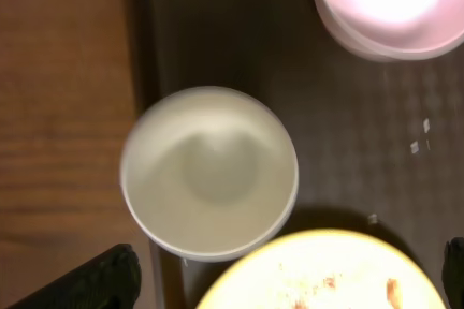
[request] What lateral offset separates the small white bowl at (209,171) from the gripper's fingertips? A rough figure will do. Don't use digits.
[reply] forty-nine millimetres left
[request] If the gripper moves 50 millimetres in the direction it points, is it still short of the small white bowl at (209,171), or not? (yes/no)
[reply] yes
